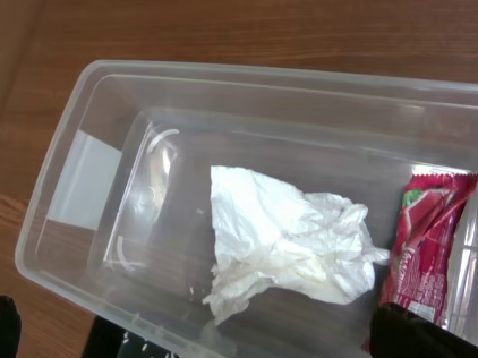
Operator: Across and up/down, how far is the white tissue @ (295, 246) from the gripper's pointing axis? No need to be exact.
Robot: Right: 7 cm; down: 9 cm.
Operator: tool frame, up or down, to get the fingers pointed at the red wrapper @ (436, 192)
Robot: Down.
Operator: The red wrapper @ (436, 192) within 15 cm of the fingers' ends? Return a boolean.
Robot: False
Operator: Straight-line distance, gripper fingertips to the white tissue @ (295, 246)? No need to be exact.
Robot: 19 cm.
